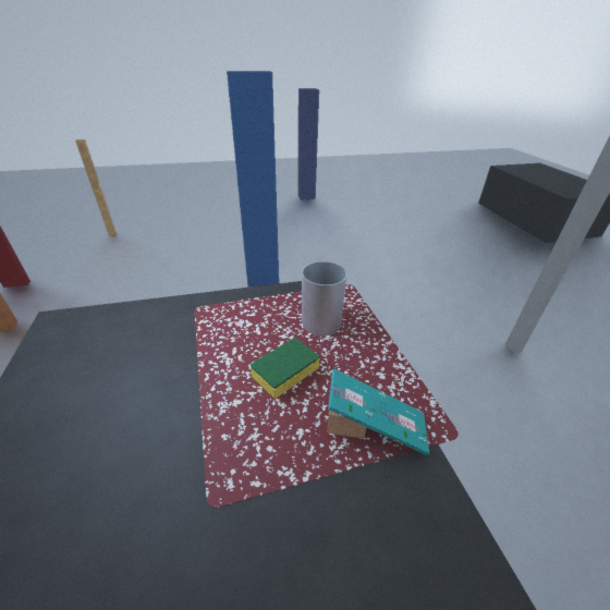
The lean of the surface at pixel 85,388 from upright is 90°.
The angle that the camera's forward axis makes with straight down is 53°.
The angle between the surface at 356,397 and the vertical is 63°.
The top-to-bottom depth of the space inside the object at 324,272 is 0.127 m.
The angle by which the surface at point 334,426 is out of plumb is 0°.
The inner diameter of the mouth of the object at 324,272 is 0.085 m.
